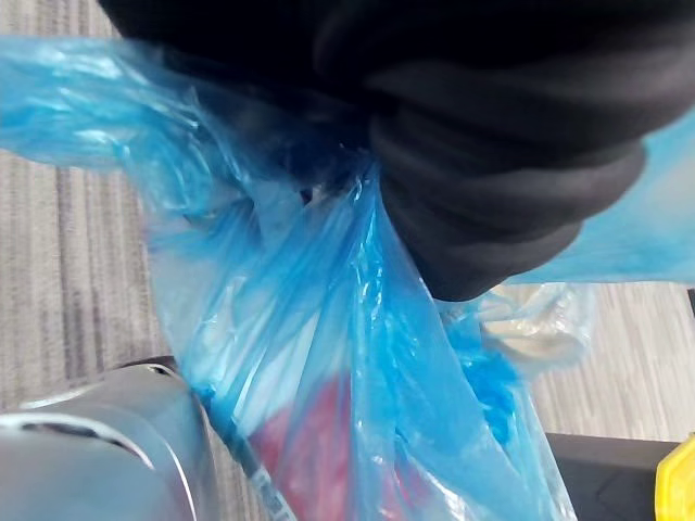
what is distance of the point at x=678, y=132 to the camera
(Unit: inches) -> 4.5 inches
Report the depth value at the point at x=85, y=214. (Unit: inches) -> 20.5 inches
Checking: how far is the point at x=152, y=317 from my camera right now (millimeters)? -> 545 millimeters
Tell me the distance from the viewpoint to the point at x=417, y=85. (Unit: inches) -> 2.1 inches
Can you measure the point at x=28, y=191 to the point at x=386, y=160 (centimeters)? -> 65.3 centimeters
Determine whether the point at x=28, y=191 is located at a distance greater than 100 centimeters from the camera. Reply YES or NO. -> NO
